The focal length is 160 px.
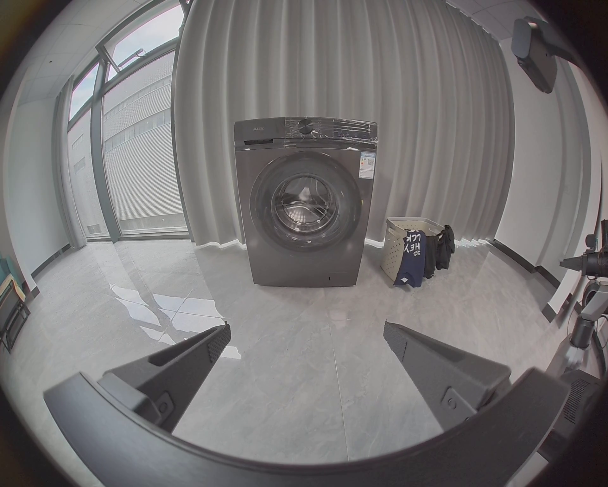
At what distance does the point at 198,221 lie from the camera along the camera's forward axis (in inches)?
49.95

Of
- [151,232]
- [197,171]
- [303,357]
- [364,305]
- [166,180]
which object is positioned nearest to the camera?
[303,357]

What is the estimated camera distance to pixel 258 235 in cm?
78.3

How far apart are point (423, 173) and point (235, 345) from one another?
1.764 meters

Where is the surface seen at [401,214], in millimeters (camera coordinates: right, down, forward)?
(851, -247, 1303)

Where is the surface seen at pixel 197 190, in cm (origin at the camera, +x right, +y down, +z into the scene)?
(-86.5, -43.1, 116.6)

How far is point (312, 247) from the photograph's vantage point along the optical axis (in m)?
0.807

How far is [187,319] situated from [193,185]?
3.305 ft

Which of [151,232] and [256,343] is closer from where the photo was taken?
[256,343]

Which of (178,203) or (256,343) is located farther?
(178,203)

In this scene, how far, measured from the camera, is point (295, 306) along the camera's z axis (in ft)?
2.683

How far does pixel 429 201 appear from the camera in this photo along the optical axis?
4.107ft

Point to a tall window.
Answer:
[132,139]

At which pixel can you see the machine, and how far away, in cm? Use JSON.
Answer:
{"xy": [304, 203], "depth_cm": 72.1}

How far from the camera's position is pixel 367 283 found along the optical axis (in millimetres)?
965

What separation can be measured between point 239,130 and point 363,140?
1.643 ft

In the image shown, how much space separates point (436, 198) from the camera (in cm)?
124.8

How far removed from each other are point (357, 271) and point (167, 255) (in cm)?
157.2

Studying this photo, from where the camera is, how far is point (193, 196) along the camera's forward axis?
1.166 metres
